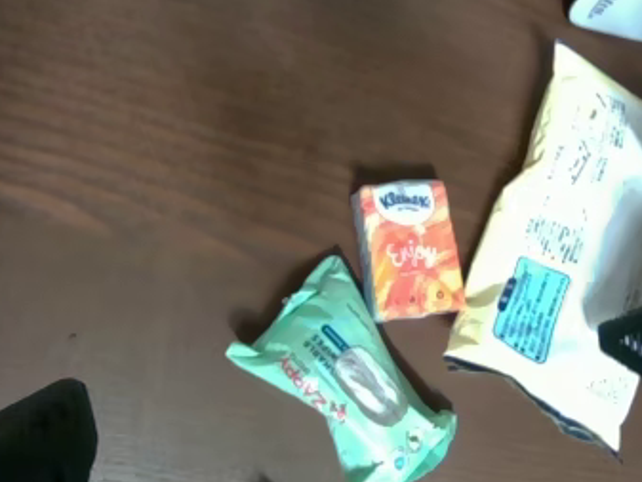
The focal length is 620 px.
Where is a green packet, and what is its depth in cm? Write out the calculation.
Location: (317, 357)
Edges: (283, 307), (419, 476)
Size in pixels = √((419 − 283)² + (476 − 307)²) = 217 px
Physical size ≈ 11.0 cm
Distance from the camera = focal length × physical size / size in pixels = 620 × 11.0 / 217 = 31.4 cm
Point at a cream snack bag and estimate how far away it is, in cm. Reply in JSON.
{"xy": [576, 252], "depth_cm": 36.9}
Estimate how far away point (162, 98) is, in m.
0.35
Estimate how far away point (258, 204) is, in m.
0.35
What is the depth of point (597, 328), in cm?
36.3
